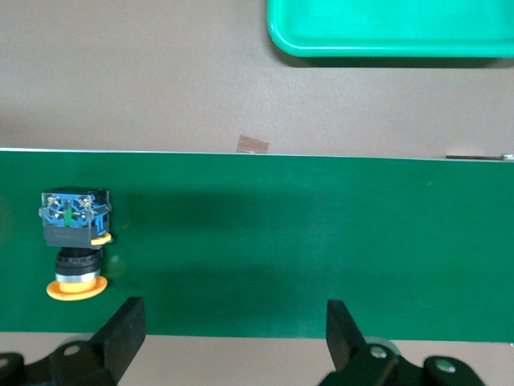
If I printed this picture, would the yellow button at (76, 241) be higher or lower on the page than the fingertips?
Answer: higher
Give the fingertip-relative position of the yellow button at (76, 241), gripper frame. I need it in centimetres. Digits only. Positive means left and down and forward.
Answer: [+11.9, -1.9, +6.0]
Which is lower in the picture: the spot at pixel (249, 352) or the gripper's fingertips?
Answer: the spot at pixel (249, 352)
